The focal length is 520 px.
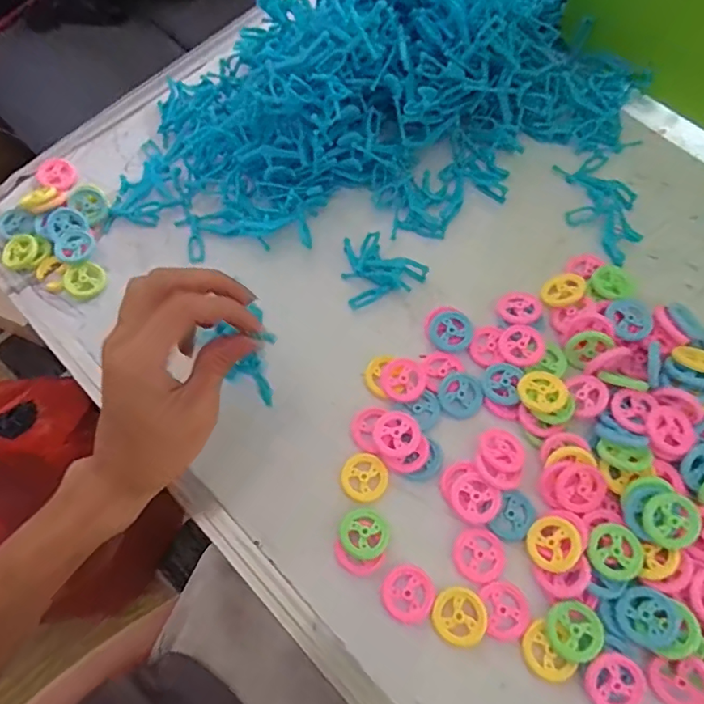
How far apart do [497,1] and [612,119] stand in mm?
131

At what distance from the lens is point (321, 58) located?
36.9cm

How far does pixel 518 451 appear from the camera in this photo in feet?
1.08

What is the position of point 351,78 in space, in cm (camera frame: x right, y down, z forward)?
(0.0, -20.5, 39.2)

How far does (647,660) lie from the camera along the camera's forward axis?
0.923ft

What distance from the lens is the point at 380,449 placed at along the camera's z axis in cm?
32.9

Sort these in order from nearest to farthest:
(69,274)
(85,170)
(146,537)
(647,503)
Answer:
(647,503) < (69,274) < (85,170) < (146,537)

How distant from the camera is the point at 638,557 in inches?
11.51

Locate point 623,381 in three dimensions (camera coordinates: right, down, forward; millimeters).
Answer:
(172, 19, 331)

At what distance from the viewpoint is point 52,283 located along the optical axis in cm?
39.7

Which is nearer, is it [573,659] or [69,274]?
[573,659]

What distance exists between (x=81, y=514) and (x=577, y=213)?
39.0 cm

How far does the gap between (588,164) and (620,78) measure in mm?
78

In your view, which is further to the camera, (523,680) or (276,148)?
(276,148)

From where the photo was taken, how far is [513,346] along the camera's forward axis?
354 millimetres

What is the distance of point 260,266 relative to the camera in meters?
0.42

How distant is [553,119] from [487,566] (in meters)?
0.35

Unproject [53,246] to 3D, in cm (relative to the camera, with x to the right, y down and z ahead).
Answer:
(-23.1, -8.2, 40.6)

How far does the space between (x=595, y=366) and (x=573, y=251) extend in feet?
0.33

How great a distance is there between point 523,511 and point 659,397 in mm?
110

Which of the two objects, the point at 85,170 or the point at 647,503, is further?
the point at 85,170

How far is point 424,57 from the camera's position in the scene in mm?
384

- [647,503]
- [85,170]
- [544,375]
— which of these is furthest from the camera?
[85,170]
